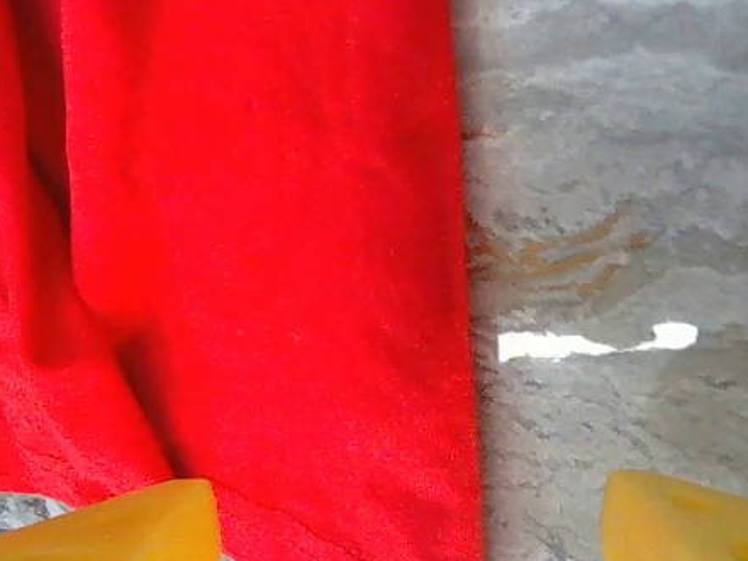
Relative to where the hand is now, is the red cloth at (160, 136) left or right?
left
Determine the axial distance between the fingertips and the red cloth. (in millimeters) Leave out the unit.
59
